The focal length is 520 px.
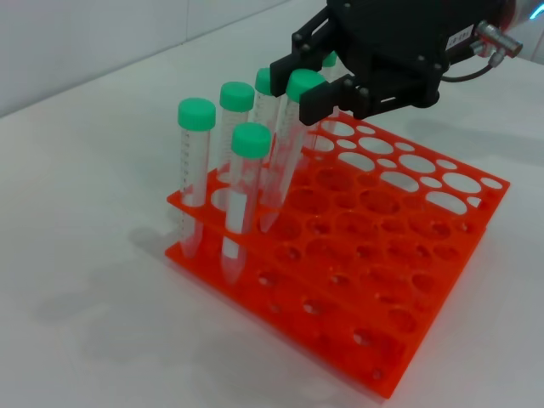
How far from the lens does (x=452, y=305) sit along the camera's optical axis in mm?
340

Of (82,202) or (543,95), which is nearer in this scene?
(82,202)

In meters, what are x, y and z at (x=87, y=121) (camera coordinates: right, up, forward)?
(-0.154, 0.073, 0.449)

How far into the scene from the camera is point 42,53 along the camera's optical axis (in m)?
0.472

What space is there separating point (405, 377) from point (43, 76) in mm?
404

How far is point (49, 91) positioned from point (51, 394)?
13.00 inches

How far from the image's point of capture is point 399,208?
1.151ft

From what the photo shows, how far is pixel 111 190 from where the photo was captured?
14.82 inches

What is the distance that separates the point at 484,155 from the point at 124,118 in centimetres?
34.9

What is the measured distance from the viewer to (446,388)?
0.287 metres

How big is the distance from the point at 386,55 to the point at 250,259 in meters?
0.141

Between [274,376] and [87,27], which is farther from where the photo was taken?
[87,27]

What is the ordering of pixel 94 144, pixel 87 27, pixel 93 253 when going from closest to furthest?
pixel 93 253
pixel 94 144
pixel 87 27

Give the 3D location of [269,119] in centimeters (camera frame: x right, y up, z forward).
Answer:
(0.1, 5.4, 32.1)

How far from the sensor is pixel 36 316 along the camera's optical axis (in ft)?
0.922

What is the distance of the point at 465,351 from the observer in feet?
1.018

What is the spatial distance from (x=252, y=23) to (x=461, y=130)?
0.340 meters

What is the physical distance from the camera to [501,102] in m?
0.643

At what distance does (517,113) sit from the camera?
621mm

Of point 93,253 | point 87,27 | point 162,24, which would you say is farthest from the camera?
point 162,24

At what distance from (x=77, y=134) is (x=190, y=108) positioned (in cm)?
20.8

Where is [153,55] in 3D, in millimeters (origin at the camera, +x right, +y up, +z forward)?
(-127, 169, 584)

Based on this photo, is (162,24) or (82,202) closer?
(82,202)
